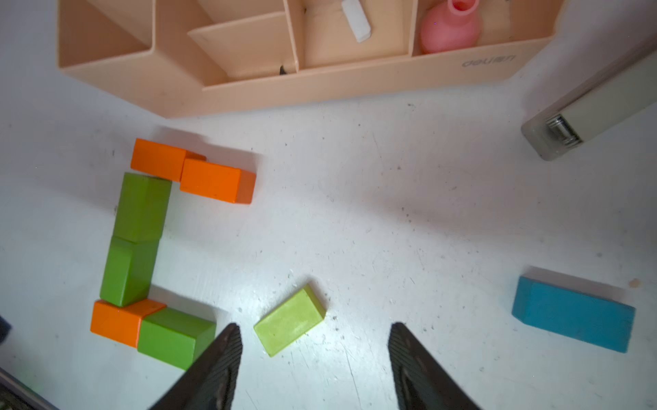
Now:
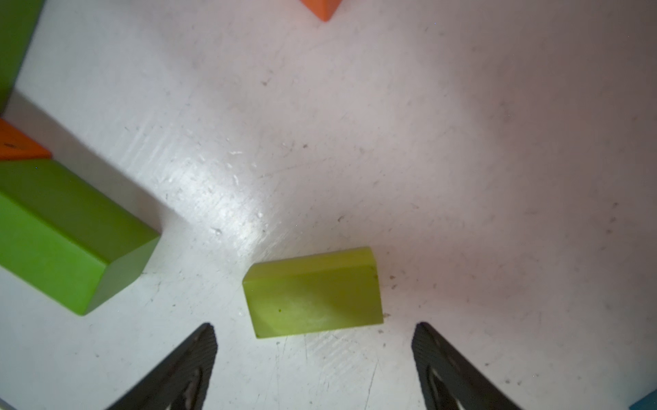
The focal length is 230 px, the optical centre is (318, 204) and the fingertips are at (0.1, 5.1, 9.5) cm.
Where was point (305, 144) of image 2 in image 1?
[261, 250]
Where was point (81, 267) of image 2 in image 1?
[185, 344]
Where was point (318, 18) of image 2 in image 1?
[247, 203]
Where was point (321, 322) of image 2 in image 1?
[295, 331]
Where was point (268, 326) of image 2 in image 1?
[272, 346]
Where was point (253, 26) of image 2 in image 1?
[226, 218]
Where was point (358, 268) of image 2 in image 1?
[302, 293]
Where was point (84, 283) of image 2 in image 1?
[187, 351]
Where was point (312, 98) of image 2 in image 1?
[256, 231]
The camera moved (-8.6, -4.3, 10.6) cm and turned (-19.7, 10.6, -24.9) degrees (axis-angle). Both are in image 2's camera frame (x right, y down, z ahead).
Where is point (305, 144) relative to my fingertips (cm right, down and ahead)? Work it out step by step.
In image 1: (261, 250)
Lens distortion: small
With the camera's turn undone = (261, 250) rotated by (19.7, -10.6, 24.9) degrees = (215, 132)
Shift in x = 215 - 305 = -90 px
Pixels from centre = 215 - 318 = -103 px
Depth = (focal length * move right - pixels from centre * move ahead) / shift = (230 * (-8.6) - (-103) * 10.6) / (-90) = (-1978 - (-1091.8)) / (-90) = -886.2 / (-90) = 9.8 cm
Right of the camera: about -0.6 cm
Down from the camera: about -2.4 cm
From the fingertips = (right, down, depth) - fingertips = (-0.6, -2.4, 9.8) - (0.1, 5.1, 9.5) = (-0.7, -7.5, 0.3) cm
If I closed now, would that point be between the fingertips? no
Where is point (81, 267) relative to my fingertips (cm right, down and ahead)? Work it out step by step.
In image 1: (185, 344)
Lens distortion: small, but non-square pixels can throw off triangulation
Depth by eye: about 9.0 cm
Right of the camera: about -9.3 cm
Down from the camera: about 2.3 cm
From the fingertips = (right, down, depth) - fingertips = (-9.3, 2.3, 9.0) - (0.1, 5.1, 9.5) = (-9.4, -2.8, -0.5) cm
If I closed now, would that point be between the fingertips? no
